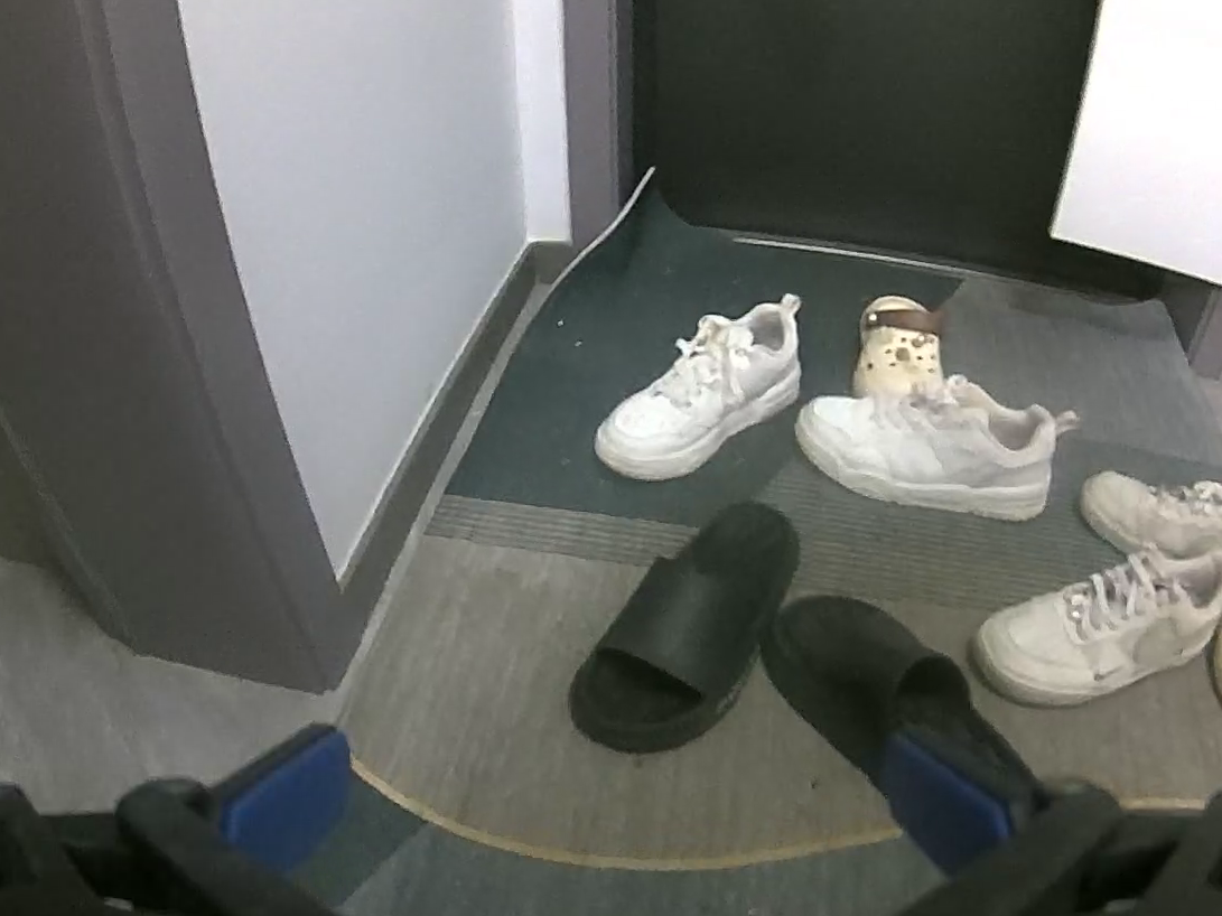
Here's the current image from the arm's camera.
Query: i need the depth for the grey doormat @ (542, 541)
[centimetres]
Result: 81.3 centimetres
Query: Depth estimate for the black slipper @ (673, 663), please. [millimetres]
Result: 658 millimetres
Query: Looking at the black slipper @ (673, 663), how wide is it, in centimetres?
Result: 11.6 centimetres
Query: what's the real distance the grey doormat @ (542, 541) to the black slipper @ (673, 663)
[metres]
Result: 0.218 metres
